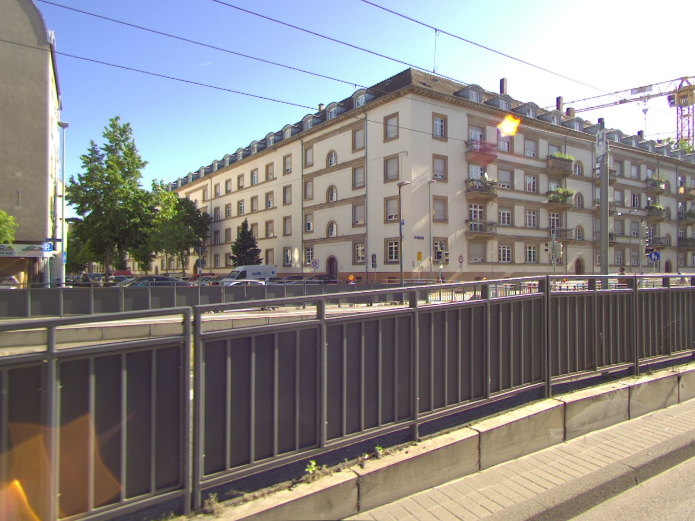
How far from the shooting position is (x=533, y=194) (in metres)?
40.7

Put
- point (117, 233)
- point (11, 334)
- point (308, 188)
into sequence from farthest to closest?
point (308, 188) > point (117, 233) > point (11, 334)

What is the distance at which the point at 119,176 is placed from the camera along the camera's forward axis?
31.7m

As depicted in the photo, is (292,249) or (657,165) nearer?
(292,249)

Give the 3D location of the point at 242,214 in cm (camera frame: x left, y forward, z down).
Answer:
(1318, 5302, -555)

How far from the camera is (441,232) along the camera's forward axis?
113 ft

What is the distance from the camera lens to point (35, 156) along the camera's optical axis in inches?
1046

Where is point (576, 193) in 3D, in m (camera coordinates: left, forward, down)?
(-23.47, 44.85, -6.61)

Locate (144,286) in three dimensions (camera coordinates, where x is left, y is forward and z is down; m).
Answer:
(5.84, 12.09, 0.71)

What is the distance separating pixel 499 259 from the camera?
124 ft

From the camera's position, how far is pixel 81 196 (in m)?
33.3

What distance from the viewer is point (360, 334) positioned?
31.2 ft

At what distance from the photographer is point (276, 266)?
46602 mm

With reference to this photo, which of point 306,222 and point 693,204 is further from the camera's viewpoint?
point 693,204

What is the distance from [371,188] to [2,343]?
29638 millimetres

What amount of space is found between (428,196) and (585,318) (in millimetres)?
30442

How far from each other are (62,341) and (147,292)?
3310 millimetres

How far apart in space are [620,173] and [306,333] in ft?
169

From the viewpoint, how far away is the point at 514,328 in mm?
3409

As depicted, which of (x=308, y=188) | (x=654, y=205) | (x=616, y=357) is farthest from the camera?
(x=654, y=205)

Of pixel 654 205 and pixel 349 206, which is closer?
pixel 349 206

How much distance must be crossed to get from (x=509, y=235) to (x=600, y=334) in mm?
36799

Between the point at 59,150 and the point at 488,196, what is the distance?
30.6 meters
